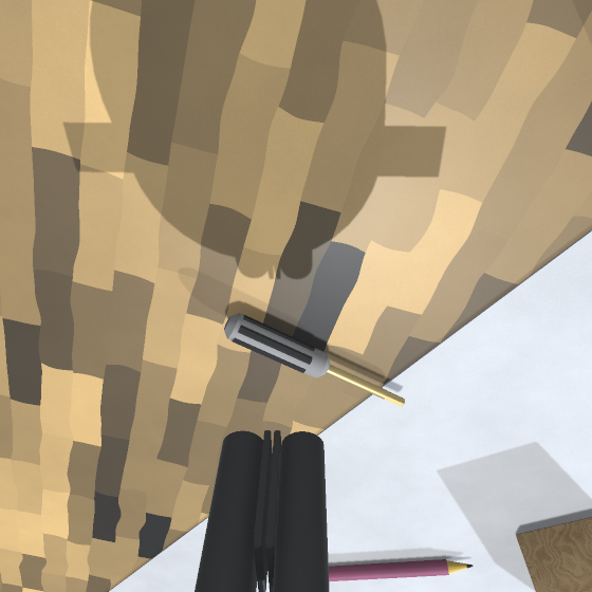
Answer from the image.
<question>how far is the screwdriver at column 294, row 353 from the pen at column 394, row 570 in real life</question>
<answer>7.8 in</answer>
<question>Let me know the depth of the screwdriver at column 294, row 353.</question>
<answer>7.9 in</answer>
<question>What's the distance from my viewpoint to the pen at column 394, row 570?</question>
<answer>11.9 in</answer>
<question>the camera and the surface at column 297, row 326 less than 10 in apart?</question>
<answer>yes</answer>
